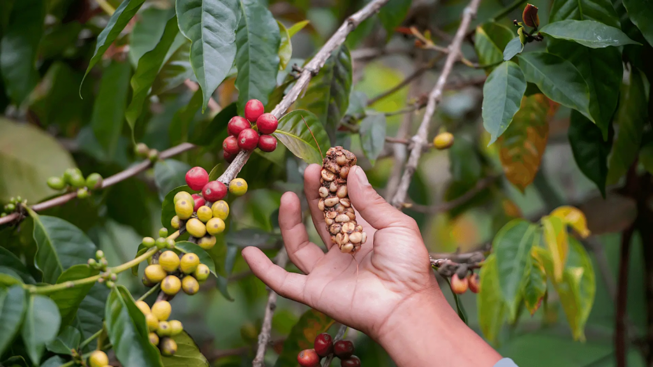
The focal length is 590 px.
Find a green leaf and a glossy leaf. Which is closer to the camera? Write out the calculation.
Green leaf: pixel (150, 71), depth ≈ 48.1 cm
Glossy leaf: pixel (502, 98), depth ≈ 42.2 cm
Compare the depths: 42.2 < 48.1
Closer: glossy leaf
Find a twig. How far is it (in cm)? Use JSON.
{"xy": [268, 316], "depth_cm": 50.4}
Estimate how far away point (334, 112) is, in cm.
50.8
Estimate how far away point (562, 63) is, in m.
0.45
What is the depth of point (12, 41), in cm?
60.5
